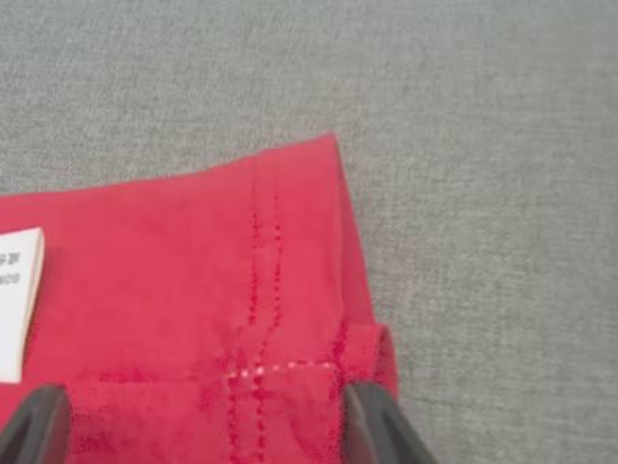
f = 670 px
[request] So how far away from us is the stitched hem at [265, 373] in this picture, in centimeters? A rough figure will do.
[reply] 11
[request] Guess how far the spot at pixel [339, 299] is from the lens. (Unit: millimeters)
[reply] 123
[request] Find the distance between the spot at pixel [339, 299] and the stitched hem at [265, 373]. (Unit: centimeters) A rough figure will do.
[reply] 2
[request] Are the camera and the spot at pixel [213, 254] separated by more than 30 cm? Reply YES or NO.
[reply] NO
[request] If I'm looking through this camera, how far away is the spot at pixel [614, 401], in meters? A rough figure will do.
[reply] 0.13
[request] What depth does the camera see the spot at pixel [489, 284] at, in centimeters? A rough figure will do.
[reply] 14
